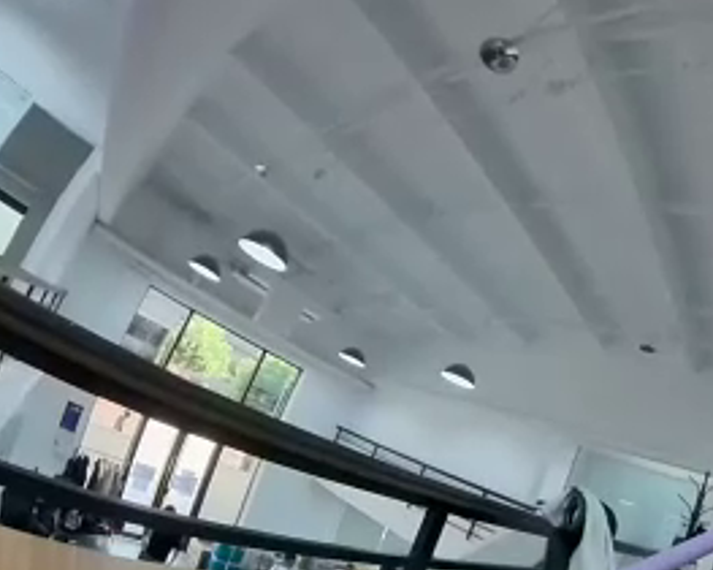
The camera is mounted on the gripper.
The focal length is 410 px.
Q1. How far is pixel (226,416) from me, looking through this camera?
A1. 77.4 cm from the camera.

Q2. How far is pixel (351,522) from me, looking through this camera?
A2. 626.7 cm from the camera.

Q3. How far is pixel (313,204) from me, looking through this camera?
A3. 587.5 cm from the camera.

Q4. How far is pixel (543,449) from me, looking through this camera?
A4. 493.2 cm from the camera.

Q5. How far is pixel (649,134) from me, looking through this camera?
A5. 259.3 cm from the camera.

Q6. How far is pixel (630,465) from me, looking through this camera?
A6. 401.3 cm from the camera.

